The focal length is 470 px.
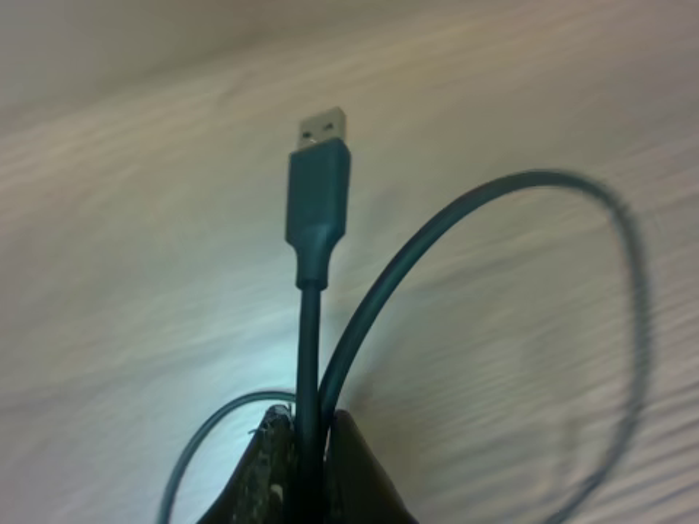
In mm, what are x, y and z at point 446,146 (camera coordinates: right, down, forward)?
(54, -65, 269)

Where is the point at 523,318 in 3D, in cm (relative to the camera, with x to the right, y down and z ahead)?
(8.8, 2.9, 24.6)

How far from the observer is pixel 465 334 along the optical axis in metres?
0.243

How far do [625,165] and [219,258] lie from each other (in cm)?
22.9

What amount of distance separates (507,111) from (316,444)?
246 millimetres

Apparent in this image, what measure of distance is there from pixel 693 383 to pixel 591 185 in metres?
0.110

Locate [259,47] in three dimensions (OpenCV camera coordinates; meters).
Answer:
(-0.055, -0.131, 0.284)

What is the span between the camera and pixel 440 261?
0.829ft

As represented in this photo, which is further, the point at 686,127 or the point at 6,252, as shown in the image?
the point at 686,127

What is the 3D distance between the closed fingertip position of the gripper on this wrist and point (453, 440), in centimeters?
15.5

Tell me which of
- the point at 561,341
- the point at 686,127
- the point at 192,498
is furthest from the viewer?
the point at 686,127

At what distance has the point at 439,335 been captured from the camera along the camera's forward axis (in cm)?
24.3

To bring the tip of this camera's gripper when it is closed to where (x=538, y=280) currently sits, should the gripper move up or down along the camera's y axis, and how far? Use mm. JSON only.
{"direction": "up", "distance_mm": 25}

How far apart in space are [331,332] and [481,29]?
0.669ft

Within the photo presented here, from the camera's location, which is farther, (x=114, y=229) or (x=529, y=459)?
(x=114, y=229)

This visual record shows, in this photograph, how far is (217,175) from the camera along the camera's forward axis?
26.3 centimetres

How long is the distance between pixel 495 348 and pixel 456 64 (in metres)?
0.166

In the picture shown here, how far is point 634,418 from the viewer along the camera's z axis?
0.234 metres

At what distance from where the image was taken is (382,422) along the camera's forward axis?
9.12 inches

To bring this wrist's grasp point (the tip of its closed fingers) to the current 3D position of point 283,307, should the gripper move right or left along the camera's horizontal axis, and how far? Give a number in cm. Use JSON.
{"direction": "left", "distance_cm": 2.9}

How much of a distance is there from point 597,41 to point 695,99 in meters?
0.063

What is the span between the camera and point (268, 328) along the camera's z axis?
0.242m

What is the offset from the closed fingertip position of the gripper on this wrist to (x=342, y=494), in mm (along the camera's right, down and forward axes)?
(5, -4, -33)

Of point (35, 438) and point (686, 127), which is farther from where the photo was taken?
point (686, 127)

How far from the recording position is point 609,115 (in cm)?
27.6

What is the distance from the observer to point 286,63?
0.924 ft

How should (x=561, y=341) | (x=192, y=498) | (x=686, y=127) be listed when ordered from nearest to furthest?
(x=192, y=498), (x=561, y=341), (x=686, y=127)
